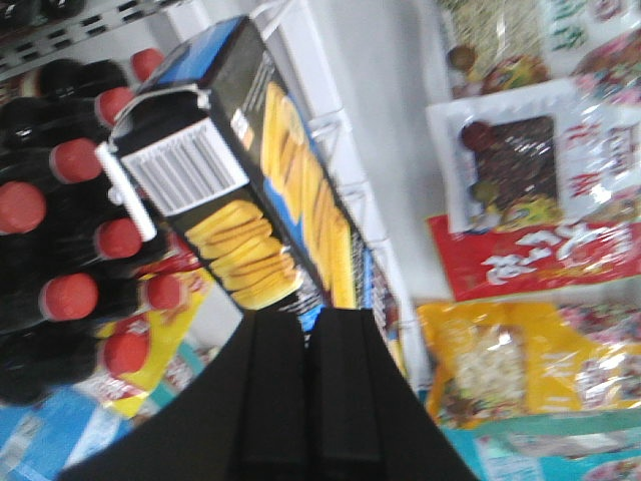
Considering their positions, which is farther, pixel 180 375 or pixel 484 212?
pixel 180 375

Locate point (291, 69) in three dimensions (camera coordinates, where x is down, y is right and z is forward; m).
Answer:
(-0.149, -0.017, 0.481)

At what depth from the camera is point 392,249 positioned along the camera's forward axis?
61.4cm

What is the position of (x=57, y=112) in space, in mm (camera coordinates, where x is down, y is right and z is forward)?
(-89, -202, 401)

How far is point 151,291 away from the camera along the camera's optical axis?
43.6cm

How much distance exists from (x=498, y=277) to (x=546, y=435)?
0.804ft

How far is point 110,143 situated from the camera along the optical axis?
0.159 metres

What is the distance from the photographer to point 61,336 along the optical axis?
0.402 meters

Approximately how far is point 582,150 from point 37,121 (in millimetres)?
431

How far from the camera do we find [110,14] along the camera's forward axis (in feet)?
1.622

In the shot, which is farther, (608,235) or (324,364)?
(608,235)

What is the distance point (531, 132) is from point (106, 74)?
0.357m

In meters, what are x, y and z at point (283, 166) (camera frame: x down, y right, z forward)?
(-0.022, -0.010, 0.192)

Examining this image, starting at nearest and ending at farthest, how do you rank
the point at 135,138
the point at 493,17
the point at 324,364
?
the point at 324,364 < the point at 135,138 < the point at 493,17

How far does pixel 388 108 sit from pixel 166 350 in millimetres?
393

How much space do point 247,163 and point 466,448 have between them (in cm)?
67.7

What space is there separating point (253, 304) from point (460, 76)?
11.85 inches

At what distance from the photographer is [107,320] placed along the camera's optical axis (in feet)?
1.466

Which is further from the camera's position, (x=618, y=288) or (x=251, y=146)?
(x=618, y=288)

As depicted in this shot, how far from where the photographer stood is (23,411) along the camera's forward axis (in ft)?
1.567

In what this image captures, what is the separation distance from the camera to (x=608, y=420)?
324 millimetres

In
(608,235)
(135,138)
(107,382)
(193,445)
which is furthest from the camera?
(107,382)

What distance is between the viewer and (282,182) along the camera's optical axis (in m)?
0.187
